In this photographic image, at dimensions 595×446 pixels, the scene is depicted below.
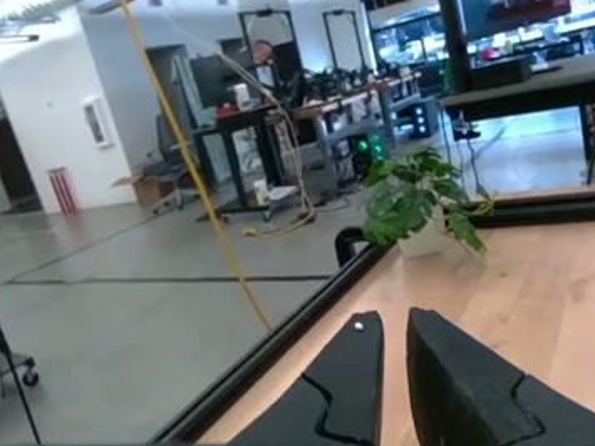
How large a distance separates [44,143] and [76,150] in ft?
1.14

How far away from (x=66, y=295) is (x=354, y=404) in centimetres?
419.2

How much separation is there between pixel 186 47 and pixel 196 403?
5.32 m

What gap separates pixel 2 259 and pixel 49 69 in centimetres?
197.3

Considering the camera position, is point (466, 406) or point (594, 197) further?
point (594, 197)

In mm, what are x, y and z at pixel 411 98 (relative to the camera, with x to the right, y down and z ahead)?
(1069, -1164, 5009)

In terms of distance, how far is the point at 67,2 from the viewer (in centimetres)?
535.5

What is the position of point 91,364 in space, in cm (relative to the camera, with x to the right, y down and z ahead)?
(-98.8, 68.4, 268.0)

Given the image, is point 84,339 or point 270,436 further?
point 84,339

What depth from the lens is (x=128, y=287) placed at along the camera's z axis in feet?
12.15

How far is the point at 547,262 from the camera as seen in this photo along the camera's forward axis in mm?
590

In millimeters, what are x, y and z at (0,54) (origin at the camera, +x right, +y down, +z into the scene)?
(-2965, -1691, 5658)

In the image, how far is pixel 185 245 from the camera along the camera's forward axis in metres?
4.41

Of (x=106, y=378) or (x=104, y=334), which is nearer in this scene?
(x=106, y=378)

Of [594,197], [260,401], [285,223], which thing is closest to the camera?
[260,401]

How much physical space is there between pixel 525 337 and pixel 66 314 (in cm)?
348.9

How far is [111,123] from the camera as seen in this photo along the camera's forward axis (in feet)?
18.77

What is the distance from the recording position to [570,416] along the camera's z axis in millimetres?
61

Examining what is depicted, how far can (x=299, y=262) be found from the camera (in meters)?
3.41

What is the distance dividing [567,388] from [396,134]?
15.954ft

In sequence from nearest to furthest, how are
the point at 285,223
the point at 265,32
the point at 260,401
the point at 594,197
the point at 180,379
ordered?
the point at 260,401
the point at 594,197
the point at 180,379
the point at 285,223
the point at 265,32

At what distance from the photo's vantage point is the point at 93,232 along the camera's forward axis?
210.74 inches

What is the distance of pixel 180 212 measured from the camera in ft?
17.85
